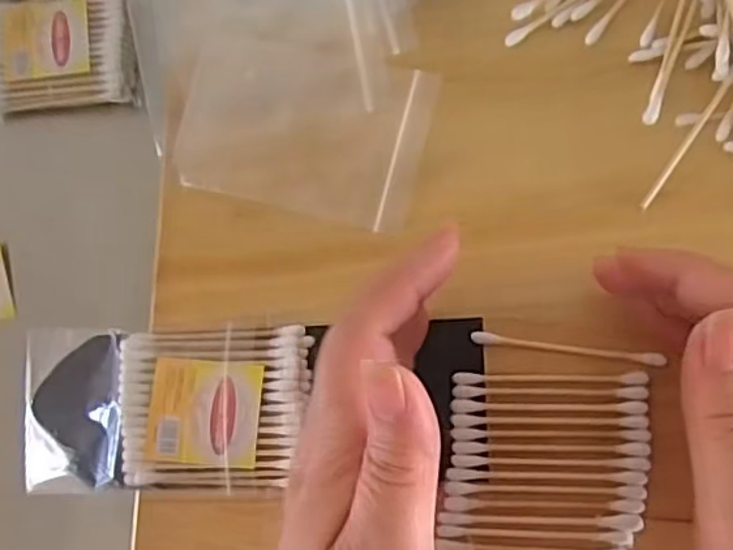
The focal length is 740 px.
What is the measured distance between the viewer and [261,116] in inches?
12.17

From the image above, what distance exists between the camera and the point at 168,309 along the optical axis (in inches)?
11.89

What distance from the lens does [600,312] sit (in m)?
0.28

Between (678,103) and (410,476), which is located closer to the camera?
(410,476)

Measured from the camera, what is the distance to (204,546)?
283 millimetres

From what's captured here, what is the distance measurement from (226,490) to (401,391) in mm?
124

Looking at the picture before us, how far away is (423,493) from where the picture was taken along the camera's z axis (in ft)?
0.63

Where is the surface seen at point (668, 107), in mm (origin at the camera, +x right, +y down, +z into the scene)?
(119, -66, 289)

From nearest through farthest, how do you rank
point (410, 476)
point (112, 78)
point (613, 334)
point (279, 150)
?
point (410, 476) < point (613, 334) < point (279, 150) < point (112, 78)

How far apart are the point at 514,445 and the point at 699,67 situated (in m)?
0.17

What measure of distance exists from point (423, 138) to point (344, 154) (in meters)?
0.03

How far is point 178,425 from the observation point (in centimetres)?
28.2

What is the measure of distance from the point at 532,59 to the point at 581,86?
23 mm

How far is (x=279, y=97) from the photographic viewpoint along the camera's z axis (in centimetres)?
31.0

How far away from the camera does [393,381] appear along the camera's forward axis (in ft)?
0.62

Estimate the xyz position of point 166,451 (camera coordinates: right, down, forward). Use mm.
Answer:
(-77, 68, 282)

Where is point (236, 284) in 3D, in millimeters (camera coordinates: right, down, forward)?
(-53, 4, 300)

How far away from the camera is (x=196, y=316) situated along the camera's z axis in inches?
11.78

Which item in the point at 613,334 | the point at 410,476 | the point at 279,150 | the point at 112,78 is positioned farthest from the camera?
the point at 112,78

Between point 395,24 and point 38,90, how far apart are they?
18.5cm

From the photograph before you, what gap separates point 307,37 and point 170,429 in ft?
0.56

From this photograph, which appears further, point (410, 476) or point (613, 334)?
point (613, 334)

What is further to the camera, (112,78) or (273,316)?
(112,78)
